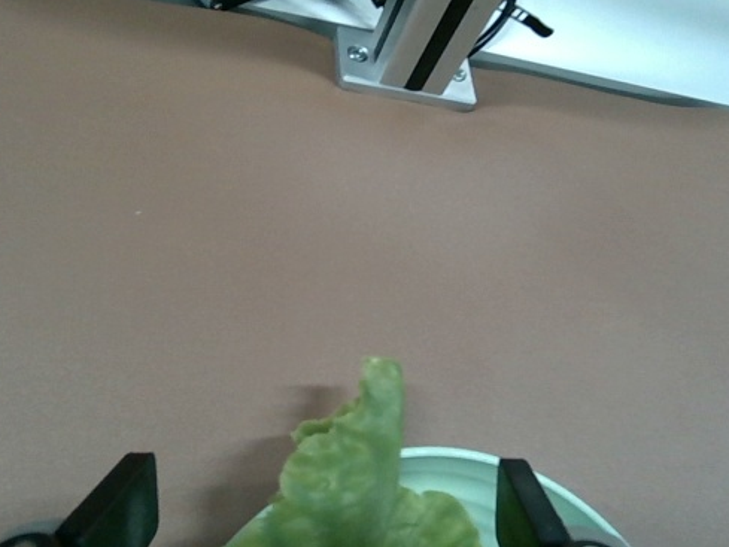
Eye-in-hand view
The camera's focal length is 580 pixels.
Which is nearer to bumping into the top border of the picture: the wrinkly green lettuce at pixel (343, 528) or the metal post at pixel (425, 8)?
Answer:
the metal post
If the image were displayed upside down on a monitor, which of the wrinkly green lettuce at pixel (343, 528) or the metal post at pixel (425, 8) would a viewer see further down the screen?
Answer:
the metal post
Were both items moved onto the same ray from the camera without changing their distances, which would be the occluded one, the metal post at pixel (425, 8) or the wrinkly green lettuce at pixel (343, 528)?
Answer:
the metal post
